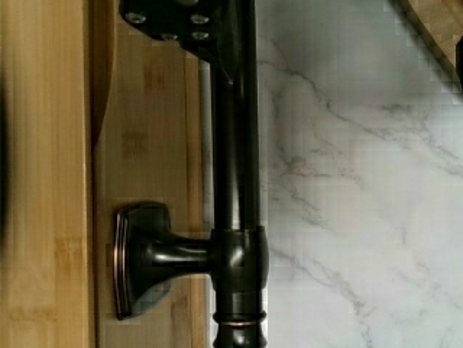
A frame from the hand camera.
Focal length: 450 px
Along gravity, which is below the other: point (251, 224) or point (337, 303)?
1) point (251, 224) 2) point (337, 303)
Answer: 2
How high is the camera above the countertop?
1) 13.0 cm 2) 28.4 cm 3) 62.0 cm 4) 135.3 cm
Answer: 2
